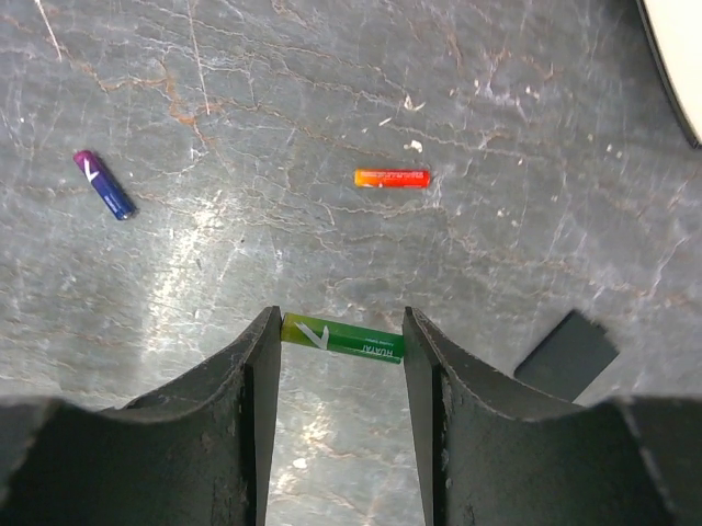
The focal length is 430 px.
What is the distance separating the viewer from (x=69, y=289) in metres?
0.250

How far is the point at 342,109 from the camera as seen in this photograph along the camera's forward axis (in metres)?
0.250

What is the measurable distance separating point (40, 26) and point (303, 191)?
0.176 m

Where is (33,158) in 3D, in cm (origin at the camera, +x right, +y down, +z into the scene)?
(-18.3, -6.1, 24.6)

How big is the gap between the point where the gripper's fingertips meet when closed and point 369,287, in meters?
0.108

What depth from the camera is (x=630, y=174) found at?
258mm

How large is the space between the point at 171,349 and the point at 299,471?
108mm

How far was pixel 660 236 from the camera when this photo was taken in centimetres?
26.0

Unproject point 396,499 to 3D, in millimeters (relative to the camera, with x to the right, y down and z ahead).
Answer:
(29, 146, 263)

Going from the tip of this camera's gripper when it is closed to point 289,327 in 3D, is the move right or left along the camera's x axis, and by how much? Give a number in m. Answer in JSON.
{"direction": "left", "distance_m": 0.018}

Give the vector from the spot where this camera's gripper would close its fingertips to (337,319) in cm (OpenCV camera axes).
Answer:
(-0.5, 1.5, 10.7)

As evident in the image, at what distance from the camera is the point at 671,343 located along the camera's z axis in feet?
0.866

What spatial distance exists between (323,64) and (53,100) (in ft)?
0.516

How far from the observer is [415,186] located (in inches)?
9.73

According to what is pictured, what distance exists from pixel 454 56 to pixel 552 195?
0.332 feet

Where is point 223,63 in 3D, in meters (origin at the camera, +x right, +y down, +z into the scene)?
(-0.073, -0.116, 0.247)

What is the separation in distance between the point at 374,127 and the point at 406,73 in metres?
0.037

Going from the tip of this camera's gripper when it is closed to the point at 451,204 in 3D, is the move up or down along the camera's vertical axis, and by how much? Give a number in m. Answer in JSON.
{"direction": "up", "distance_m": 0.054}

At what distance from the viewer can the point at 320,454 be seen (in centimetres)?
26.0

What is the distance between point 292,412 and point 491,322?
5.21 inches

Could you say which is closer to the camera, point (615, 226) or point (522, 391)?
point (522, 391)

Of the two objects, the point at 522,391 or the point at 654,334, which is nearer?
the point at 522,391

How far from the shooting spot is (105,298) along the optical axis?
25.1cm

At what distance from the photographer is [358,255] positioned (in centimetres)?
25.5

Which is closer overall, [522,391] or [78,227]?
[522,391]
